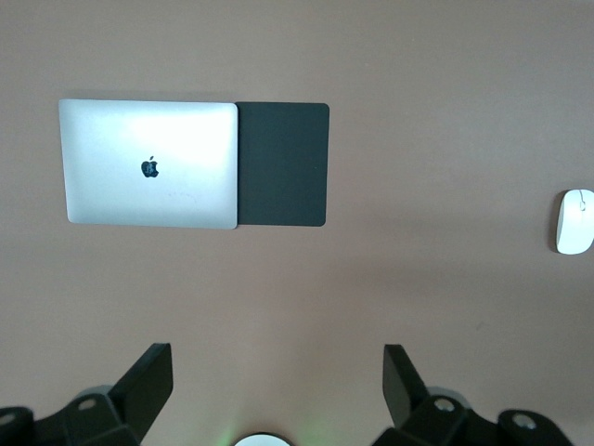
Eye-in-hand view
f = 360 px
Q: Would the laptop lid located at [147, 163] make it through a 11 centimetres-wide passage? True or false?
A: false
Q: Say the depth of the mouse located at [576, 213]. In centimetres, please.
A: The mouse located at [576, 213] sits about 59.6 centimetres away.
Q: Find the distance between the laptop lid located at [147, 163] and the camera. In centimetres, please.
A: Its depth is about 61.2 centimetres.
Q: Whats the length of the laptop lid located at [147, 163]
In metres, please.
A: It measures roughly 0.304 metres.
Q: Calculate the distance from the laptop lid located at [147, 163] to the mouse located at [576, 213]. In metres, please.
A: They're about 0.730 metres apart.
